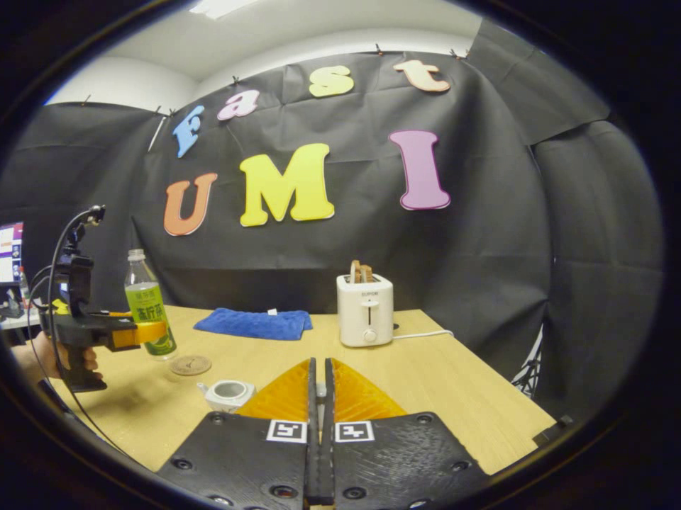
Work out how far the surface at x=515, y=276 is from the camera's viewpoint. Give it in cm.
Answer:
59.0
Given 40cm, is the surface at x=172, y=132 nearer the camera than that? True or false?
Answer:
false
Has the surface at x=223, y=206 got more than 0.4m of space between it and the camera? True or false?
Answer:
true
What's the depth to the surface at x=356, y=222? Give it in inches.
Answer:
28.3
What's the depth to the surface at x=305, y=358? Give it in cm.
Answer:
44.4
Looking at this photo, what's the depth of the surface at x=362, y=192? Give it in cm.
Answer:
71.1
